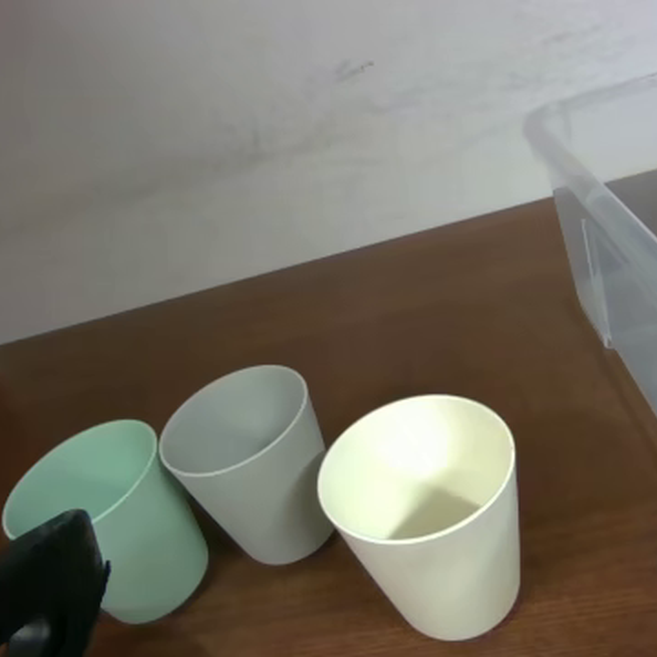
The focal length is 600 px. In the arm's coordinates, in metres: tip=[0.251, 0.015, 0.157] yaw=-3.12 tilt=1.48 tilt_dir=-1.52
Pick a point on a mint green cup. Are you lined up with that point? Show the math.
Mint green cup: at (99, 475)
Spot straight below the gripper: below the image
Gap right in the image ≈ -0.198 m
Gap up in the image ≈ 0.171 m
Image right, in the arm's axes = (cos(yaw), sin(yaw)) = (cos(-3.12), sin(-3.12)) = (-1.000, -0.022)
Image up, in the arm's axes = (-sin(yaw), cos(yaw)) = (0.022, -1.000)
Move = gap right × image right + gap up × image up = -0.198 × (-1.000, -0.022) + 0.171 × (0.022, -1.000) = (0.202, -0.167) m
New position = tip + move = (0.251, 0.015) + (0.202, -0.167) = (0.453, -0.152) m
Length of the move = √(0.202² + (-0.167)²) = 0.262 m
Lined up (within 0.02 m)? 0.262 ≥ 0.02, so no
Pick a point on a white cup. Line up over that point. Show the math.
White cup: at (239, 435)
Spot straight below the gripper: below the image
Gap right in the image ≈ -0.121 m
Gap up in the image ≈ 0.189 m
Image right, in the arm's axes = (cos(yaw), sin(yaw)) = (cos(-3.12), sin(-3.12)) = (-1.000, -0.022)
Image up, in the arm's axes = (-sin(yaw), cos(yaw)) = (0.022, -1.000)
Move = gap right × image right + gap up × image up = -0.121 × (-1.000, -0.022) + 0.189 × (0.022, -1.000) = (0.125, -0.186) m
New position = tip + move = (0.251, 0.015) + (0.125, -0.186) = (0.376, -0.171) m
Length of the move = √(0.125² + (-0.186)²) = 0.224 m
Lined up to begin with (within 0.02 m)? 0.224 ≥ 0.02, so no
